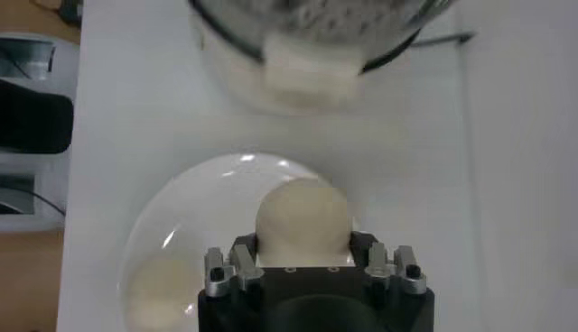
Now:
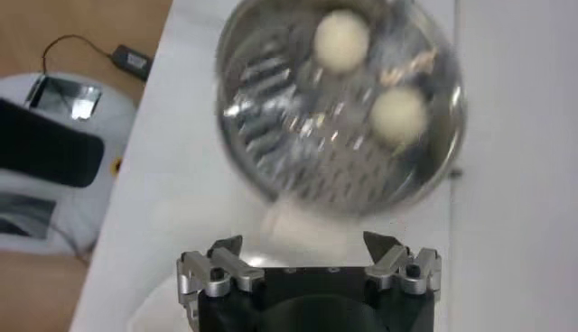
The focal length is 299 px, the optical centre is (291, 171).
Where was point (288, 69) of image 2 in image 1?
out of view
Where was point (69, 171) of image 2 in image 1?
[39, 137]
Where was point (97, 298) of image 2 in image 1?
[85, 230]
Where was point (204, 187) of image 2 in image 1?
[182, 92]
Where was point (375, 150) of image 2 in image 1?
out of view
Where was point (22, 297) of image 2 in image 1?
[30, 279]
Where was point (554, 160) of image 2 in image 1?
out of view
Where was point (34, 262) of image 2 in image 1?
[33, 244]
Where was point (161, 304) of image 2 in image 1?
[158, 223]
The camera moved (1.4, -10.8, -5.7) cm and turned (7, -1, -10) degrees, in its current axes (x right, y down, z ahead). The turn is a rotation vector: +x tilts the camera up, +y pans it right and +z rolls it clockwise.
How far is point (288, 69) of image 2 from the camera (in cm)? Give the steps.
In image 1: out of view, so can't triangulate
Depth ≈ 39.8 cm
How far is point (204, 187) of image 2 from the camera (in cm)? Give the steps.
In image 1: (182, 92)
Lens distortion: small
Without the rotation = (182, 92) rotated by (-7, 1, 10) degrees = (202, 114)
Parallax in y = 114 - 187 = -73 px
Pixels from centre = 114 - 171 = -57 px
Depth = (focal length × move down - pixels from centre × move ahead) / parallax = (299 × (-10.8) - (-57) × (-5.7)) / (-73) = (-3229.2 - 324.9) / (-73) = -3554.1 / (-73) = 48.7 cm
